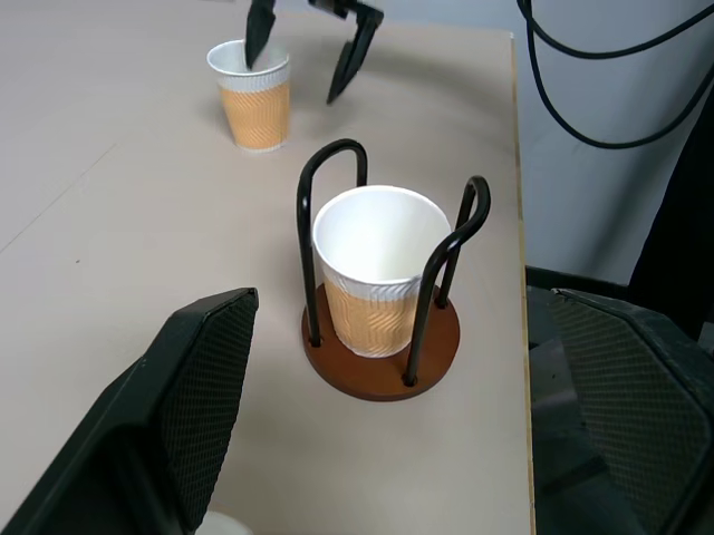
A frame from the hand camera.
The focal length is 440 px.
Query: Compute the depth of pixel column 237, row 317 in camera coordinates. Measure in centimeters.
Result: 9.1 centimeters
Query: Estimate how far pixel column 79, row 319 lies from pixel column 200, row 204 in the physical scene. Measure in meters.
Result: 0.129 meters
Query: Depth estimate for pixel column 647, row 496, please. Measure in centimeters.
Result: 7.0 centimeters
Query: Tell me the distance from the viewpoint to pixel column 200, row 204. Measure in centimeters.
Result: 37.1 centimeters
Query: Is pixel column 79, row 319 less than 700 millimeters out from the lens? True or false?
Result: true
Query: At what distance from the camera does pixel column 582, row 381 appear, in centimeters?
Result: 9.1 centimeters
